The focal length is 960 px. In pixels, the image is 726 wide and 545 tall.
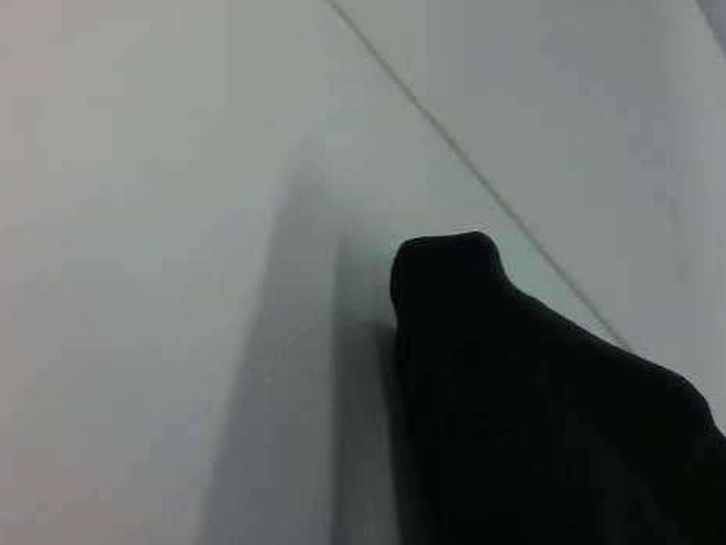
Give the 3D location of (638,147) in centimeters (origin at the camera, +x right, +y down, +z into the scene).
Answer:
(15.5, -7.1, 54.7)

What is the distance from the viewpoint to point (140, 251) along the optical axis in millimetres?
189

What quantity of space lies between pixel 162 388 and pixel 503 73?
0.266 metres

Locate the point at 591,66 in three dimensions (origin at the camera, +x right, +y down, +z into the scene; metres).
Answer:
(0.123, -0.111, 0.524)

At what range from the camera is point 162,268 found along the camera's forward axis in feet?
0.631

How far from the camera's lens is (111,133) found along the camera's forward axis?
7.65 inches

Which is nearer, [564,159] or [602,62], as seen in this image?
[564,159]

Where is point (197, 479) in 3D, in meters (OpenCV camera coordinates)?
(-0.031, 0.039, 0.179)

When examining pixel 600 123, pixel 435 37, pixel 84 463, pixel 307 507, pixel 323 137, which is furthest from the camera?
pixel 600 123

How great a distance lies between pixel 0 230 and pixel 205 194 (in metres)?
0.056

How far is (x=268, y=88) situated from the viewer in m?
0.250

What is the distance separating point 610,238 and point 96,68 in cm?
29.9

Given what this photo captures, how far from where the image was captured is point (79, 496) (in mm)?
157

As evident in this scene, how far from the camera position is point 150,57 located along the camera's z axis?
0.214 meters

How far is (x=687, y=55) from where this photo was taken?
2.552 feet

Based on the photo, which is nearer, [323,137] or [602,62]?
[323,137]

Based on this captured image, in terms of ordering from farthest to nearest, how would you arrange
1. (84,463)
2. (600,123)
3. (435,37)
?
(600,123), (435,37), (84,463)

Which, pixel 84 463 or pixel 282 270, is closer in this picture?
pixel 84 463

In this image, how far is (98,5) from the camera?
0.678ft

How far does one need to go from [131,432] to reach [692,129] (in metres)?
0.599

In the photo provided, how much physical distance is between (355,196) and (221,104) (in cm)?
5.1

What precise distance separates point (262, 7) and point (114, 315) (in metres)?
0.119

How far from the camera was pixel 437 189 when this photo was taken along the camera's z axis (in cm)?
31.1
